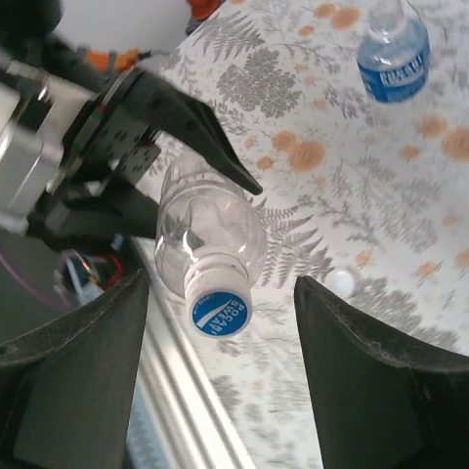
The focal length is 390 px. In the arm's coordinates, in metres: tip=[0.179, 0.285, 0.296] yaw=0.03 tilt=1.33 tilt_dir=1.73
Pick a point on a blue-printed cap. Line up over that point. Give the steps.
Blue-printed cap: at (220, 314)
Spot straight below the gripper: (240, 294)
Error right in the image: about -0.011 m
Error up in the image: about -0.007 m
Image right, in the arm's axes = (cos(yaw), sin(yaw)) = (cos(0.03), sin(0.03)) = (1.000, 0.030)
Image up, in the arm's axes = (-sin(yaw), cos(yaw)) = (-0.030, 1.000)
Move = error right * image right + error up * image up = -0.011 * (1.000, 0.030) + (-0.007) * (-0.030, 1.000) = (-0.011, -0.007) m
New position = tip + move = (0.179, 0.285) + (-0.011, -0.007) = (0.168, 0.278) m
Length of the move = sqrt((-0.011)^2 + (-0.007)^2) = 0.013 m
Lined up before moving (within 0.02 m)? 0.013 < 0.02, so yes
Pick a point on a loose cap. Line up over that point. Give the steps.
Loose cap: at (338, 283)
Spot straight below the gripper: (240, 294)
Error right in the image: about -0.004 m
Error up in the image: about 0.077 m
Image right, in the arm's axes = (cos(yaw), sin(yaw)) = (cos(0.03), sin(0.03)) = (1.000, 0.030)
Image up, in the arm's axes = (-sin(yaw), cos(yaw)) = (-0.030, 1.000)
Move = error right * image right + error up * image up = -0.004 * (1.000, 0.030) + 0.077 * (-0.030, 1.000) = (-0.006, 0.077) m
New position = tip + move = (0.179, 0.285) + (-0.006, 0.077) = (0.173, 0.362) m
Length of the move = sqrt((-0.006)^2 + 0.077^2) = 0.077 m
Lined up before moving (within 0.02 m)? 0.077 >= 0.02, so no
